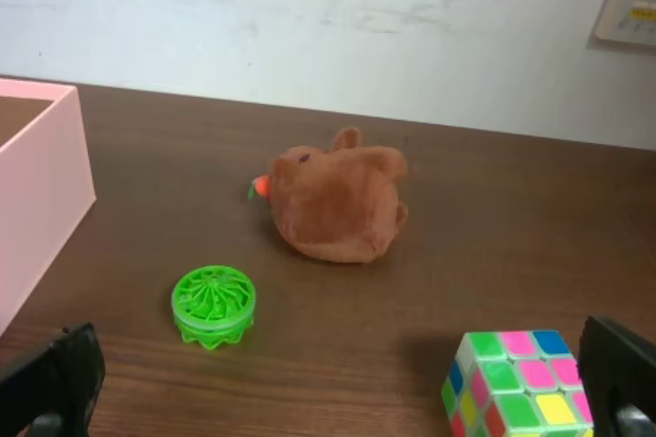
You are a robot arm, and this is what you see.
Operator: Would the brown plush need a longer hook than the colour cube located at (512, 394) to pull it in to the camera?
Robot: Yes.
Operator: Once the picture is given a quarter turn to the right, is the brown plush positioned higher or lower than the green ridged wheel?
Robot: Lower.
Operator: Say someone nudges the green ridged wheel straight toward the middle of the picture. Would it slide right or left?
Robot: Right.
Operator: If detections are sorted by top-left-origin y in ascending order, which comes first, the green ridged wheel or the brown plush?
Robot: The brown plush.
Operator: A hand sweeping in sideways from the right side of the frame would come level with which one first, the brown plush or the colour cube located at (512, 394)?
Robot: The colour cube.
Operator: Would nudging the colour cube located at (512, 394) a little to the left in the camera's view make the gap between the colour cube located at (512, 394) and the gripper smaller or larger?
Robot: Smaller.
